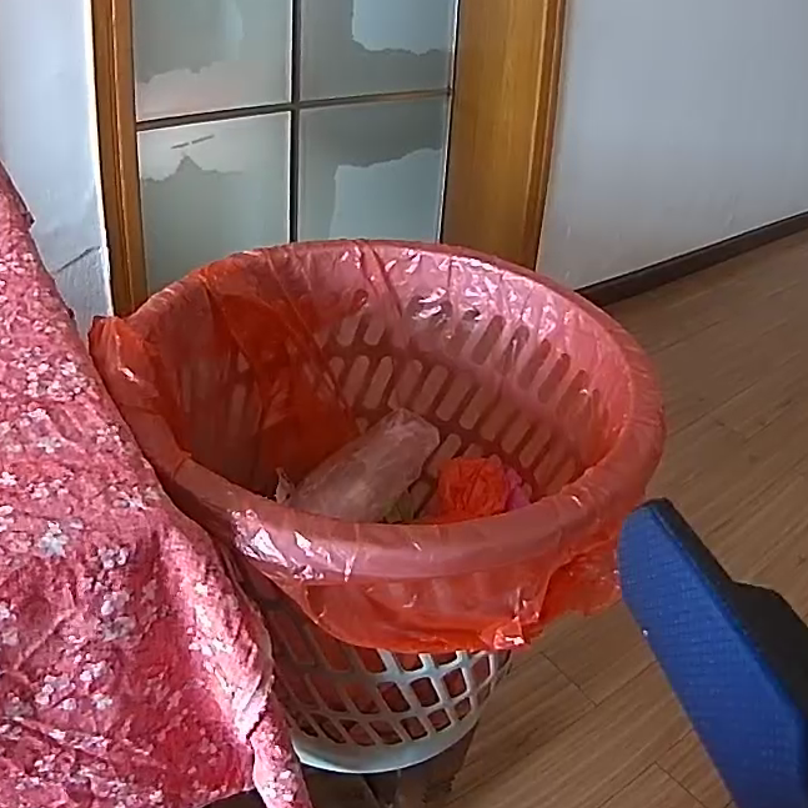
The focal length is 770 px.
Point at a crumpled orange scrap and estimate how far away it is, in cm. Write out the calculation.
Position in the image: (472, 487)
Endpoints: (435, 490), (511, 490)
Apparent size = 511 - 435 = 76 px
Physical size ≈ 5.2 cm
Depth = focal length · physical size / apparent size = 770 · 5.2 / 76 = 52.7 cm
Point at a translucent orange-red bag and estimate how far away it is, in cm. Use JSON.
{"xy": [391, 406], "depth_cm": 55.2}
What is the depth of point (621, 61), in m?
1.760
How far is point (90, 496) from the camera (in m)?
0.277
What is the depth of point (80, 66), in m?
1.145
